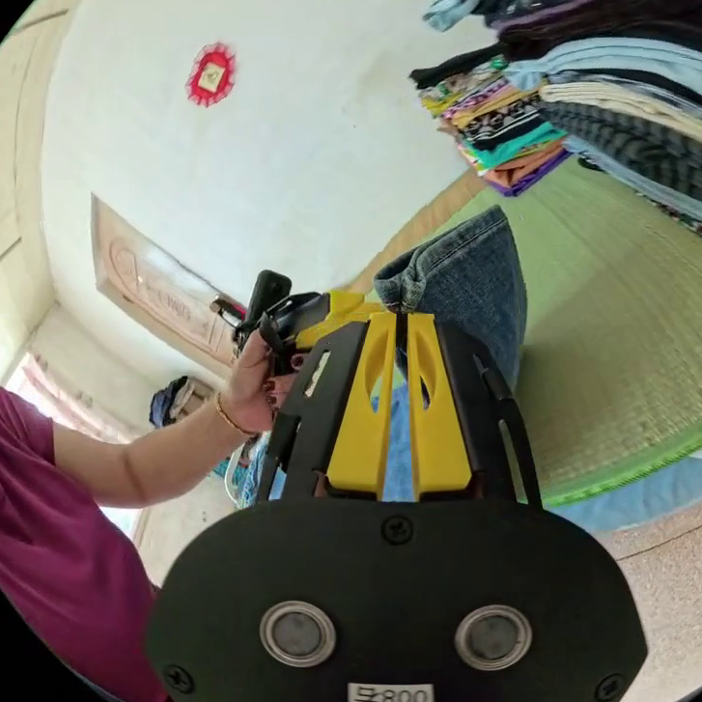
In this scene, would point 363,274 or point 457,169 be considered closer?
point 457,169

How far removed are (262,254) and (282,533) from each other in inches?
61.77

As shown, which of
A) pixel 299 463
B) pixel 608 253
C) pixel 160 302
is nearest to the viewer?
pixel 299 463

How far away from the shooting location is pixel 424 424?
74 mm

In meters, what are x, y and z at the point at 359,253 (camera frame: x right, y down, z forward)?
(0.035, -0.491, 1.320)

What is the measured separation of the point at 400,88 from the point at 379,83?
0.088m

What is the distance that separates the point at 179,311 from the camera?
6.780 ft

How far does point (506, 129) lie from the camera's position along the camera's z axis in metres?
0.426

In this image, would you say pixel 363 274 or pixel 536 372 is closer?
pixel 536 372

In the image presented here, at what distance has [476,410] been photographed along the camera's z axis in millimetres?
73

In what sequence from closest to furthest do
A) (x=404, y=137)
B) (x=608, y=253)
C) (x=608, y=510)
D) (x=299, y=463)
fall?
(x=299, y=463)
(x=608, y=510)
(x=608, y=253)
(x=404, y=137)

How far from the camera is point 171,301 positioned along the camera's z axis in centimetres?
200.0

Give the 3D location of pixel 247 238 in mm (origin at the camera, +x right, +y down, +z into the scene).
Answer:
(-586, -592, 1372)

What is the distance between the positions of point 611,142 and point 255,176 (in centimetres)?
135.7

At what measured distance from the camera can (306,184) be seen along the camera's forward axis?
43.54 inches

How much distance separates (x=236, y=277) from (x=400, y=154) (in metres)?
1.191

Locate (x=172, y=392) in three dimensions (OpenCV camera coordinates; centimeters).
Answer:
(-176.2, 43.4, 239.5)

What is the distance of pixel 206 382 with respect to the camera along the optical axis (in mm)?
2700

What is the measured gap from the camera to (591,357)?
243 millimetres

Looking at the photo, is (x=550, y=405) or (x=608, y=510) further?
(x=550, y=405)

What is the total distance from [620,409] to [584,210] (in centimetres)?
37.8

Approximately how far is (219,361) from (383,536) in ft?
9.229

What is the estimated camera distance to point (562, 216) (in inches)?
14.59
